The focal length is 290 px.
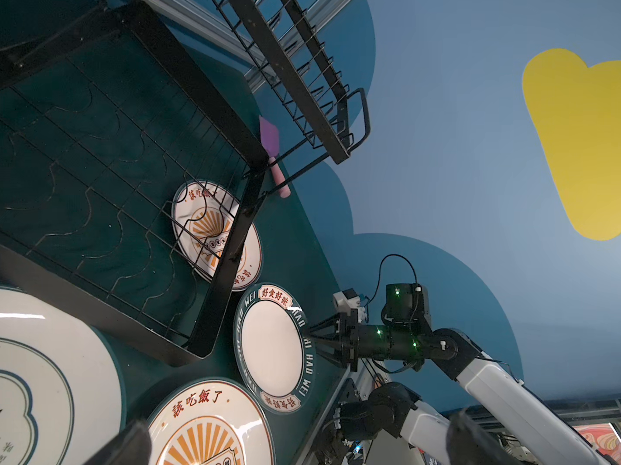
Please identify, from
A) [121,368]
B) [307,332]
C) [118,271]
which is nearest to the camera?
[121,368]

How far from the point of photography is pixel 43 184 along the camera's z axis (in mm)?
289

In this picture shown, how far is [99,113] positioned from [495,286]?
2.666 feet

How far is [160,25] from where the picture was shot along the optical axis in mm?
456

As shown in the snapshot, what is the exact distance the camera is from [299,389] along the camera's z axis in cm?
47.9

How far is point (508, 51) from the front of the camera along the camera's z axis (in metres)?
0.633

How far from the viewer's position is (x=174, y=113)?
1.607 ft

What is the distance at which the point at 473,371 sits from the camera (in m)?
0.409

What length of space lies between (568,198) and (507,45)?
0.307 metres

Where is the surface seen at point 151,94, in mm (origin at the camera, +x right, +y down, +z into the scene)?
(-248, -197, 464)

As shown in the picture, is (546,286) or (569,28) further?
(546,286)

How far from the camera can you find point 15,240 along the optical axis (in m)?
0.248

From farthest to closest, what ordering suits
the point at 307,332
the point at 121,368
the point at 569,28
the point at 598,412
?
the point at 598,412
the point at 569,28
the point at 307,332
the point at 121,368

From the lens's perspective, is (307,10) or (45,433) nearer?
(45,433)

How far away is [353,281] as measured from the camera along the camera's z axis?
0.829 metres

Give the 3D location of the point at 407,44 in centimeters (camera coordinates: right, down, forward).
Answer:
(21.2, -38.2, 69.8)

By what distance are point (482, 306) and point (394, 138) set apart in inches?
17.01

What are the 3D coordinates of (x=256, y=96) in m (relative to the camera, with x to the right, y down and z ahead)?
(-0.146, -0.330, 0.808)

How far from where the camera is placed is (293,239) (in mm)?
669

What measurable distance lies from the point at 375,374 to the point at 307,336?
32.9 cm

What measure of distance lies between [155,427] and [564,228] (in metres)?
0.793

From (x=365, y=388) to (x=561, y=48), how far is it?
75.2cm

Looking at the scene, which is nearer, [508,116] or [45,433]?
[45,433]
